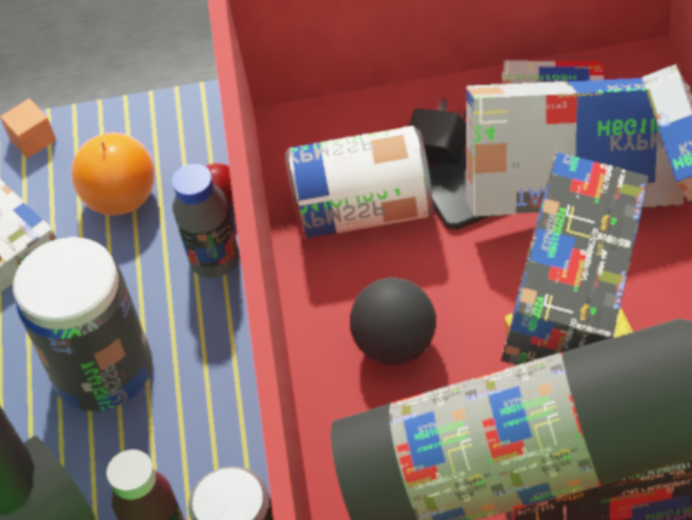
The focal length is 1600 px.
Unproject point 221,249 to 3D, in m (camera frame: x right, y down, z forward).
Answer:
(-0.099, -0.009, 1.285)

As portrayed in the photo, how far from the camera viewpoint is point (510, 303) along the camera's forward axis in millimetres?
1258

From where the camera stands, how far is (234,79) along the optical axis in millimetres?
1204

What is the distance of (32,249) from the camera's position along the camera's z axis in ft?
4.329

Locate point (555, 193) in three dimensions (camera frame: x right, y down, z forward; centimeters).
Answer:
(14.2, -4.5, 107.5)

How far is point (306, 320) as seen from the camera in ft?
4.166

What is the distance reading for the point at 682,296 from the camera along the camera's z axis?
4.081 feet

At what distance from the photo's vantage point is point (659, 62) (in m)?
1.393

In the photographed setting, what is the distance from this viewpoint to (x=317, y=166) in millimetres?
1263

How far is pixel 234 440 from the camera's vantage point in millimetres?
1214

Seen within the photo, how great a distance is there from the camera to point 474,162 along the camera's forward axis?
1243mm

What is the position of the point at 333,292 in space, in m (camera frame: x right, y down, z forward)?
(-0.010, 0.026, 1.284)
